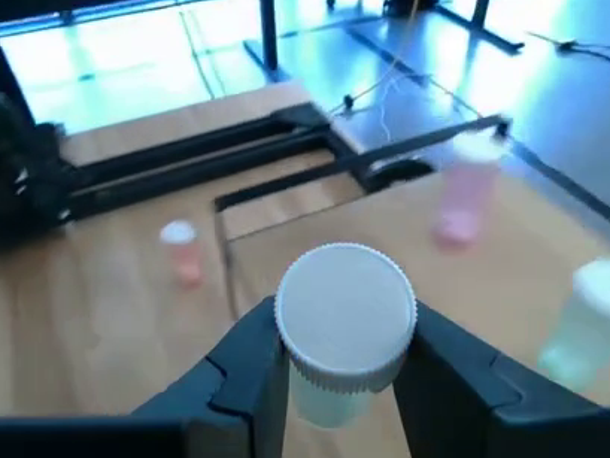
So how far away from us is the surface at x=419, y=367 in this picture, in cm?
It's 8.3 centimetres away.
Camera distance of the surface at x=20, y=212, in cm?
The depth is 48.6 centimetres.
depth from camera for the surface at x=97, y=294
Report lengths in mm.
Roughly 446 millimetres from the viewpoint.
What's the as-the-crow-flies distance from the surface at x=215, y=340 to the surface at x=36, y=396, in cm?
Best guess: 14.4 centimetres.
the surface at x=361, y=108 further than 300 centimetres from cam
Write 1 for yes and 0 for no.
0
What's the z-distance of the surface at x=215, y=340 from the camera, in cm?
40.9 centimetres.
